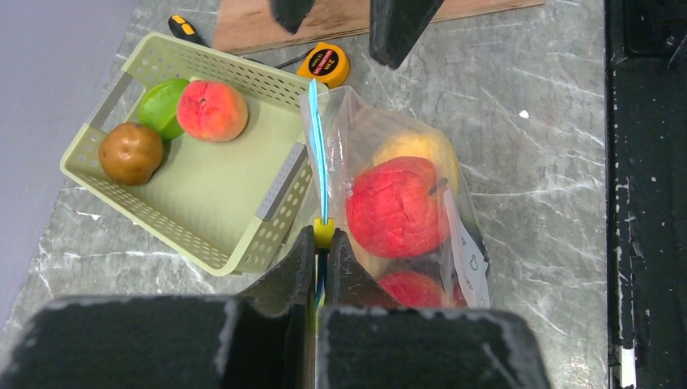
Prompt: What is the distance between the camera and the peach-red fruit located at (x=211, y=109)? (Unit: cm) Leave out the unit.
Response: 40.0

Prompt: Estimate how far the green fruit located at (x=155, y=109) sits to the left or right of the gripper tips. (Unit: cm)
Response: 23.9 to the left

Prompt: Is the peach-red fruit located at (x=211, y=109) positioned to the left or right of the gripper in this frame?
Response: left

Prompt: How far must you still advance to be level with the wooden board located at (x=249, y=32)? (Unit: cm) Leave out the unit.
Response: 41.2

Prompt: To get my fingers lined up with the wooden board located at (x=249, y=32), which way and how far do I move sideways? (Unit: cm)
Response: 13.1 to the left

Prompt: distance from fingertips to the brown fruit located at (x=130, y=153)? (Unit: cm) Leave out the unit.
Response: 38.0

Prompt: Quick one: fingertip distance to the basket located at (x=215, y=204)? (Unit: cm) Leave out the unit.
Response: 32.4

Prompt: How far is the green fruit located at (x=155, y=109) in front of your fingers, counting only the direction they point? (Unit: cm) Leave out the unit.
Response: 29.0

